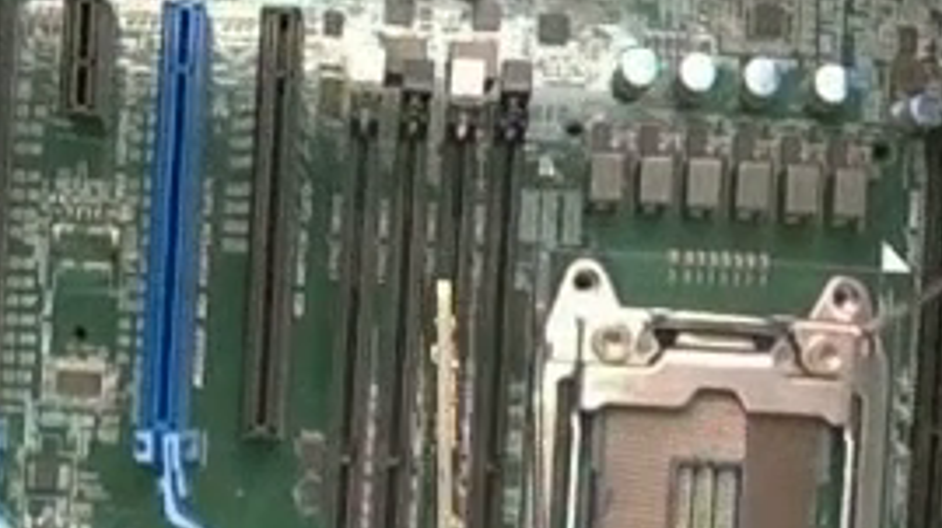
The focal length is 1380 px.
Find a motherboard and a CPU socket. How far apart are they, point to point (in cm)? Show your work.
Motherboard: pixel (400, 365), depth ≈ 29.4 cm
CPU socket: pixel (712, 445), depth ≈ 29.5 cm
Gap in the image plane ≈ 6.9 cm
Depth gap = 29.5 - 29.4 = 0.1 cm
Total distance = sqrt(gap in the image plane^2 + depth gap^2) = sqrt(6.9^2 + 0.1^2) = 6.9 cm
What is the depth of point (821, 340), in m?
0.293
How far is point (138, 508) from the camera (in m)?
0.295
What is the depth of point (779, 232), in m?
0.297
